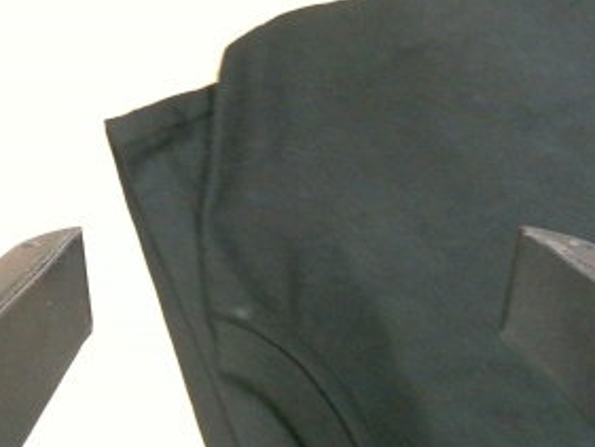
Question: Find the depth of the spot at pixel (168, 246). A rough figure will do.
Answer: It's 17 centimetres away.

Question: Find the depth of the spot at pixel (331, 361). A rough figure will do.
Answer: It's 16 centimetres away.

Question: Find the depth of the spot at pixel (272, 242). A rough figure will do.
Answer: It's 17 centimetres away.

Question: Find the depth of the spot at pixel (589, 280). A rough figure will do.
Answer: It's 8 centimetres away.

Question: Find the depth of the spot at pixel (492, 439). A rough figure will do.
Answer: It's 15 centimetres away.

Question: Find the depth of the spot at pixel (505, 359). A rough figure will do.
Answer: It's 16 centimetres away.

